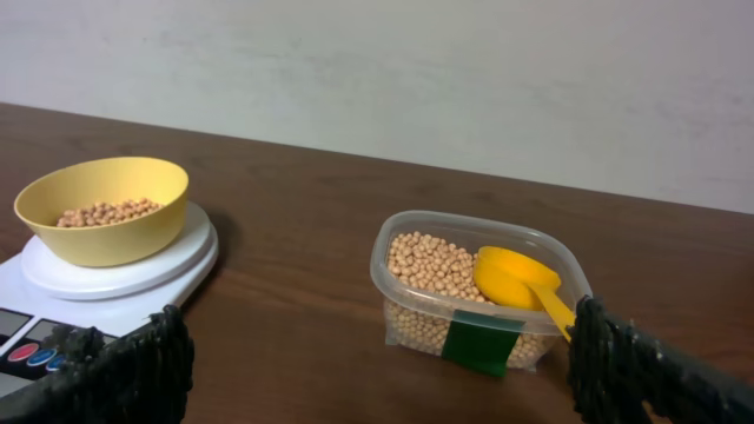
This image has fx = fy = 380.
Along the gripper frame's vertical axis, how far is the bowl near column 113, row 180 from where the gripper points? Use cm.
down 4.8 cm
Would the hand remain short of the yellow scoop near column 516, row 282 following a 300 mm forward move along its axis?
no
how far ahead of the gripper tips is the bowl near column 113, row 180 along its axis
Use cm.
~25.2 cm
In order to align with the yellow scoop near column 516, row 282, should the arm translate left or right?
right
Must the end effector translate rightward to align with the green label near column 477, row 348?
yes
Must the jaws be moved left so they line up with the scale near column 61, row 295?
yes
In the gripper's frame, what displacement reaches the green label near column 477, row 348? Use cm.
right 7.4 cm, down 13.1 cm, forward 13.5 cm
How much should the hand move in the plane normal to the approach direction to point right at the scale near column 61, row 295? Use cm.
left 23.3 cm, down 10.4 cm
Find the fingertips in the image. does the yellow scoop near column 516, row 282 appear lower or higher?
higher
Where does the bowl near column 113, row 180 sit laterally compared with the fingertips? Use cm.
left 23.8 cm
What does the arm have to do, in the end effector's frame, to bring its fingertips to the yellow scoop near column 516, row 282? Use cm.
right 10.1 cm, down 8.8 cm, forward 15.4 cm
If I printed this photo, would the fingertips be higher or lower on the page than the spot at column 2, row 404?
higher
